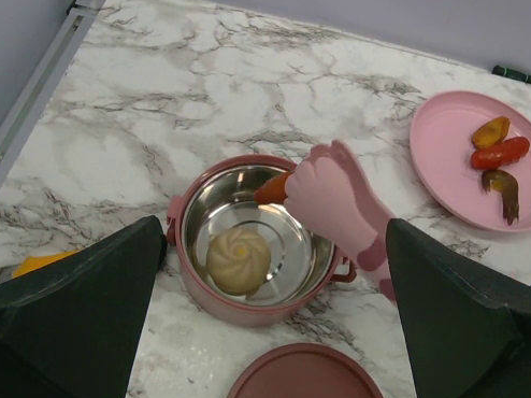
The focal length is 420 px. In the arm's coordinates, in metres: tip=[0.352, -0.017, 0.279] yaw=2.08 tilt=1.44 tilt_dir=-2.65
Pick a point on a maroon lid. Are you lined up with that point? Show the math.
Maroon lid: pixel (305, 385)
Going straight down, the gripper lands at: (225, 355)
Offset right in the picture ≈ 0.071 m
Offset up in the picture ≈ -0.023 m
Picture right, in the arm's axes = (cos(yaw), sin(yaw)) = (cos(2.08), sin(2.08)) = (-0.487, 0.873)
Picture up, in the arm's axes = (-sin(yaw), cos(yaw)) = (-0.873, -0.487)
Move = offset right * picture right + offset up * picture up = 0.071 * (-0.487, 0.873) + (-0.023) * (-0.873, -0.487) = (-0.014, 0.073) m
Goal = tip + move = (0.352, -0.017) + (-0.014, 0.073) = (0.338, 0.056) m
Distance to move = sqrt((-0.014)^2 + 0.073^2) = 0.074 m
Lined up (within 0.02 m)? 0.074 >= 0.02, so no
